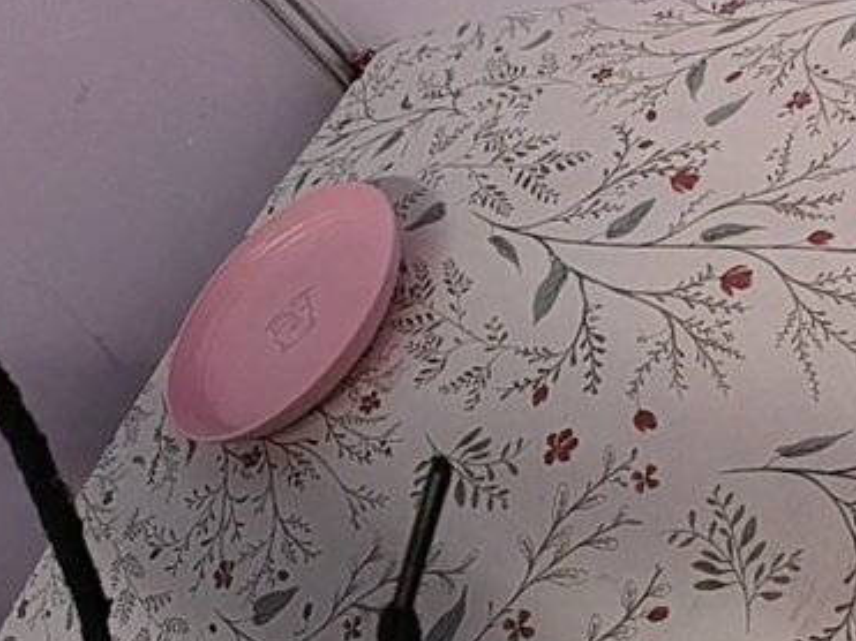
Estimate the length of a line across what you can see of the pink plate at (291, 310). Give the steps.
Real span ≈ 19.3 cm
Edges: (184, 433), (386, 202)
Span in the image = √((386 - 184)² + (433 - 202)²) = 307 px
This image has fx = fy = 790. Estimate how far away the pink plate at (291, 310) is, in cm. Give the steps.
Depth = focal length × real span / span in the image = 790 × 19.3 / 307 = 49.7 cm
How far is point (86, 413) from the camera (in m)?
0.672
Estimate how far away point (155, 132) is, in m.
0.654
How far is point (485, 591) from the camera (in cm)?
31.3
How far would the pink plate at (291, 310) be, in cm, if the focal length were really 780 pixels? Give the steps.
Depth = focal length × real span / span in the image = 780 × 19.3 / 307 = 49.0 cm
